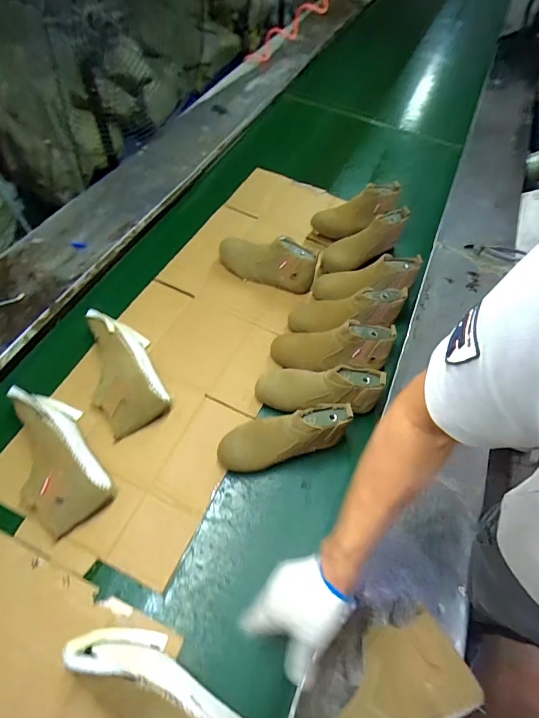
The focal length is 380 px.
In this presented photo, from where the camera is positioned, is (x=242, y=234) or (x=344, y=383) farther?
(x=242, y=234)

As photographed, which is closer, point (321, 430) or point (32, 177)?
point (321, 430)

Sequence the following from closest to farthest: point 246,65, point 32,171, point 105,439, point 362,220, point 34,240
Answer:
point 105,439 → point 34,240 → point 362,220 → point 246,65 → point 32,171

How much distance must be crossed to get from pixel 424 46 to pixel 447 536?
218.7cm

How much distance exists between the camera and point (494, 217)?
3.957ft

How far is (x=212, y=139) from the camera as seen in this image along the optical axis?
141.3cm

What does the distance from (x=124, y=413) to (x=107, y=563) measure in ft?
0.862

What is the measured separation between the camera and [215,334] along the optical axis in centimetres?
95.7

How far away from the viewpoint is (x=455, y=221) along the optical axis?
1.085 m

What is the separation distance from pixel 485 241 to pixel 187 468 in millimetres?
1042

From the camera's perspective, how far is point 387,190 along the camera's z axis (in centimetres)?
108.2

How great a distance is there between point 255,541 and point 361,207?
926 millimetres

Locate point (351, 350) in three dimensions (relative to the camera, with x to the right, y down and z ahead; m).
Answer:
(0.182, -0.019, 0.849)

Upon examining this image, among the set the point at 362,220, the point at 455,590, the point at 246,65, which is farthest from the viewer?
the point at 246,65

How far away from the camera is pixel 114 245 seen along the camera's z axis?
1.001 meters

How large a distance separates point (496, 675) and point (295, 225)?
151.9 cm

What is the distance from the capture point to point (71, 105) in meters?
1.610

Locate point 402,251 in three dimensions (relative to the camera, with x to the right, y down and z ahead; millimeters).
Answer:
(389, -314, 1121)

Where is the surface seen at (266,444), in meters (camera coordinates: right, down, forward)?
(-0.005, 0.164, 0.739)

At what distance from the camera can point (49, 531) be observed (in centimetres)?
67.7

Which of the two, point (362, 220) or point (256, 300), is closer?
point (256, 300)

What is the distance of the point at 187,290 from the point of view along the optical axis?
1004mm

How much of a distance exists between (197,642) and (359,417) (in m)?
0.499
